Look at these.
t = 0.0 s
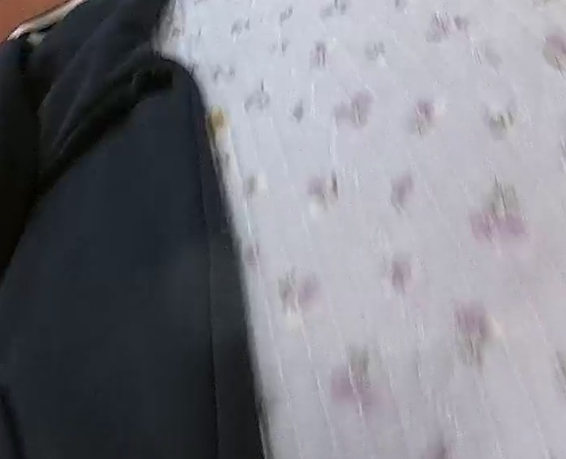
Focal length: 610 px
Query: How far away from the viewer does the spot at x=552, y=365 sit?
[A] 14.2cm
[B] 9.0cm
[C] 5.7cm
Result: [A]
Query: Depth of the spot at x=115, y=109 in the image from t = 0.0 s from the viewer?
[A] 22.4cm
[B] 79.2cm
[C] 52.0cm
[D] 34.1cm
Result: [D]
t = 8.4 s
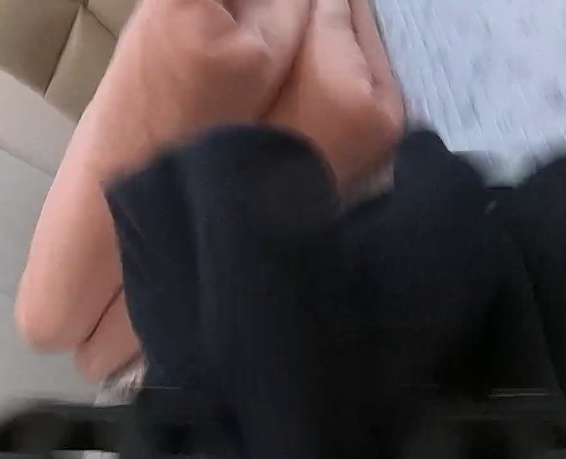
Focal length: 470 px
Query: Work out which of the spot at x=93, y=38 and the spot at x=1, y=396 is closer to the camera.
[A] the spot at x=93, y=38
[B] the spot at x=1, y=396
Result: [A]
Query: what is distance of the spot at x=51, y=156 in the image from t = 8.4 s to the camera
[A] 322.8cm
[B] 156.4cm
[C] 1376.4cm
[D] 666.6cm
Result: [B]
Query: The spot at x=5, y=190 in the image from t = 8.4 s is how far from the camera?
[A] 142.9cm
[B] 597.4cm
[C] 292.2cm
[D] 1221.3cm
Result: [A]
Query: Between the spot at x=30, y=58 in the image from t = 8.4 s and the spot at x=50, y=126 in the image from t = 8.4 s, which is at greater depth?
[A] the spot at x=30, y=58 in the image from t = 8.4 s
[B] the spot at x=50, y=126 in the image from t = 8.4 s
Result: [B]
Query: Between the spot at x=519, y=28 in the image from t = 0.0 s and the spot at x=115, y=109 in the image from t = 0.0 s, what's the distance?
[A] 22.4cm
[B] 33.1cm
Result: [A]
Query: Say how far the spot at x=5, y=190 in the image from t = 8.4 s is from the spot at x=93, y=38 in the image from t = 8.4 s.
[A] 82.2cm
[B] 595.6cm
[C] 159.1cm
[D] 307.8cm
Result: [A]
